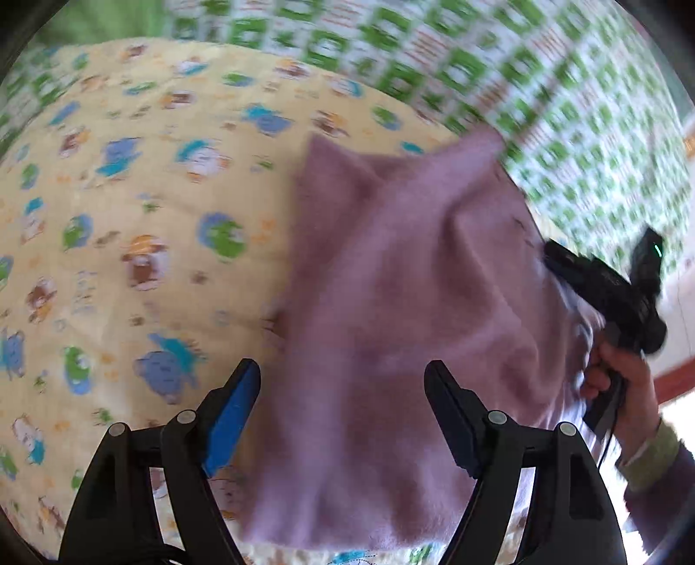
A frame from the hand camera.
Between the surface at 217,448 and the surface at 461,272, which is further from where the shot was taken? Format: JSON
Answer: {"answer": "surface at 461,272"}
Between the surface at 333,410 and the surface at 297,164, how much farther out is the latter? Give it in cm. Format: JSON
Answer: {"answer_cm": 3.3}
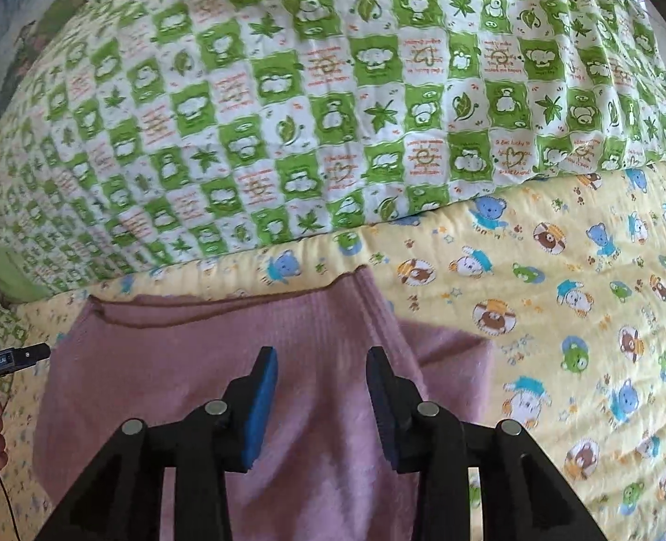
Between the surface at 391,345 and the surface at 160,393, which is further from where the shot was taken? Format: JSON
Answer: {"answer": "surface at 160,393"}
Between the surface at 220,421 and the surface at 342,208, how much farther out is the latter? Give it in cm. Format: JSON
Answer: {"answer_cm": 19.9}
